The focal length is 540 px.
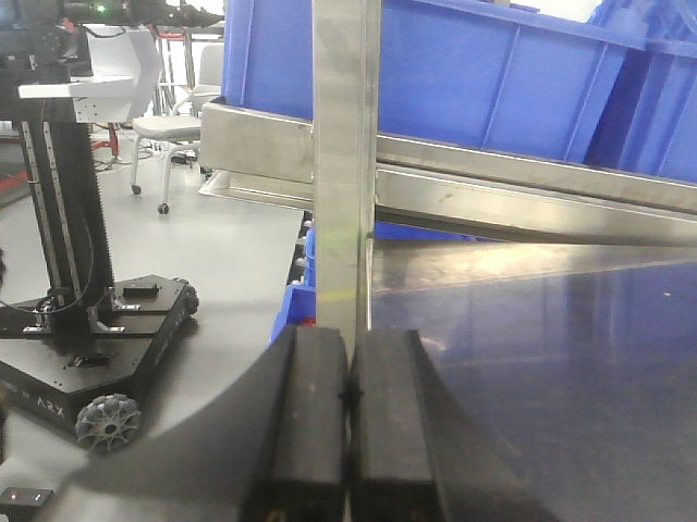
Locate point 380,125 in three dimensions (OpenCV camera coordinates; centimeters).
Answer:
(5.2, -13.0, 62.6)

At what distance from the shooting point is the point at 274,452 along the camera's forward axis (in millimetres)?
75

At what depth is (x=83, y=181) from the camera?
4.337 ft

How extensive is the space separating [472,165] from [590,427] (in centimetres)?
34.8

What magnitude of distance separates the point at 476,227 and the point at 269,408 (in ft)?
1.772

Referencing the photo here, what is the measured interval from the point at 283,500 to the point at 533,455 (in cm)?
24.9

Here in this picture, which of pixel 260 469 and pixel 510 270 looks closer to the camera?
pixel 260 469

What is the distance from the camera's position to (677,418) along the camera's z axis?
0.317 meters

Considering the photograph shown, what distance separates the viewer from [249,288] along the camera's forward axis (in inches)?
80.82

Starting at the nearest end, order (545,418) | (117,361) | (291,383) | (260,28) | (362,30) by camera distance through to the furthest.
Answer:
(291,383), (545,418), (362,30), (260,28), (117,361)

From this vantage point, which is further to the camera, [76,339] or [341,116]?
[76,339]

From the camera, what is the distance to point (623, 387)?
34.2 cm

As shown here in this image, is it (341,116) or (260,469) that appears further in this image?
(341,116)

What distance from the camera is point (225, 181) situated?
2.081 feet

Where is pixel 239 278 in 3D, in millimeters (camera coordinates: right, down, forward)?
(-381, 165, 2114)

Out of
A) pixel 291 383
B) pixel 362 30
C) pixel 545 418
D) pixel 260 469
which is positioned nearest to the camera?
pixel 260 469

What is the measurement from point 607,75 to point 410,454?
0.647 metres

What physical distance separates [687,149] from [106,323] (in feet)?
4.748

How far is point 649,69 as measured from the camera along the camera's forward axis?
61.0 cm

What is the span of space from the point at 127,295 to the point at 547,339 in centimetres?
156.5

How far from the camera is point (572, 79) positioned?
61.1 cm

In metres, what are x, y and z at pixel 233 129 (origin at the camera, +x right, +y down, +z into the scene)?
(-0.113, -0.119, 0.595)

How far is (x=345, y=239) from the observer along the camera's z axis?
1.753ft
